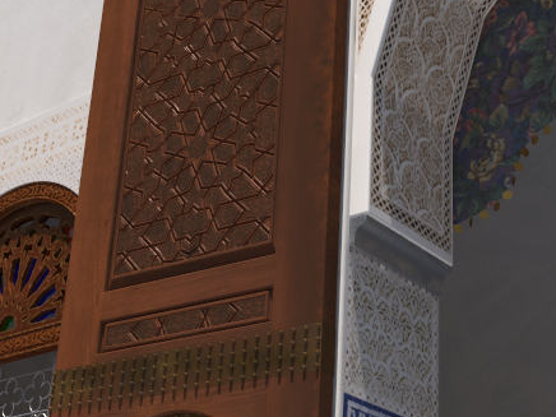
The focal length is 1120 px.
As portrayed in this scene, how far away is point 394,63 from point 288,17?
21 cm

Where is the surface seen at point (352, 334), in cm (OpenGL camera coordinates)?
(12, -20, -177)

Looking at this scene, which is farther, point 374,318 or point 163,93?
point 163,93

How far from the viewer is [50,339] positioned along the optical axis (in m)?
2.26

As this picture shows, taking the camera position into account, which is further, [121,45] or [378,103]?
[121,45]

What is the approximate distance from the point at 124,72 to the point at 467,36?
67 cm

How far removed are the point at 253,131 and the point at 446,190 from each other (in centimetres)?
37

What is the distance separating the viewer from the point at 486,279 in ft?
14.6

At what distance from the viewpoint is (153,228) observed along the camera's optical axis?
202 centimetres

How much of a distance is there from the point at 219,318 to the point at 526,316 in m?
2.64

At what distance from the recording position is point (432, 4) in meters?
2.05

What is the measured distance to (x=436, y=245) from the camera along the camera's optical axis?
1973 millimetres

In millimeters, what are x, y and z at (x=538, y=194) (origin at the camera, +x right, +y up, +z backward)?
(1046, 57, -4433)

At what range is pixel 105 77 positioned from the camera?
2.27m

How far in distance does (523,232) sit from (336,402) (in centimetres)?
286

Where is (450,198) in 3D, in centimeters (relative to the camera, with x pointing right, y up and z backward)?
(32, 2, -205)

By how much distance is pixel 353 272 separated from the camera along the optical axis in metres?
1.82

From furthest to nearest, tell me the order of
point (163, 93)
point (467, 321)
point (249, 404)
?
point (467, 321), point (163, 93), point (249, 404)

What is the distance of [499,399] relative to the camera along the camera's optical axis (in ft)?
13.8

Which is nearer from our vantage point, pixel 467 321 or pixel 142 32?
pixel 142 32

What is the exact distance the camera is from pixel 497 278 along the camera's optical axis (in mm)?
4408

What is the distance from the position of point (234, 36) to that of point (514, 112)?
0.54m

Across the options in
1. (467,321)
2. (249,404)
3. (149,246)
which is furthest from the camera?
(467,321)
